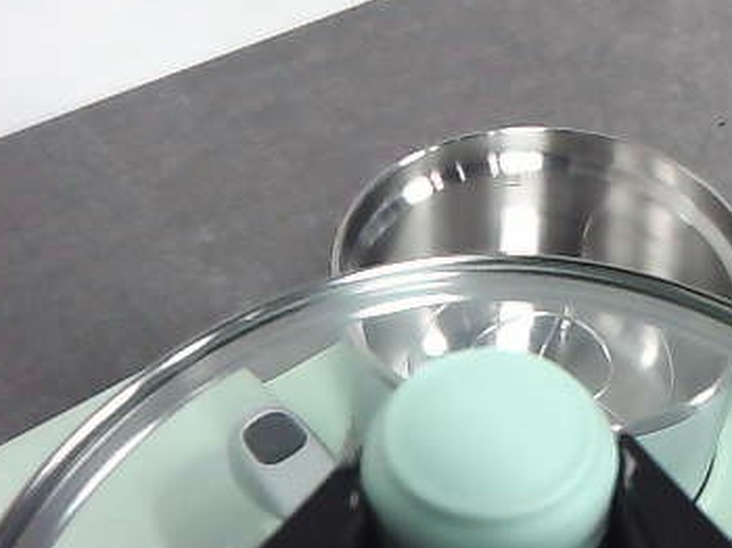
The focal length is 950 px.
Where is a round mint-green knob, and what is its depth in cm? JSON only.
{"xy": [488, 465], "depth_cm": 10.3}
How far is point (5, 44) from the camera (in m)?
0.59
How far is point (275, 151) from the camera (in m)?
0.61
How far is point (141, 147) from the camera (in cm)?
61.3
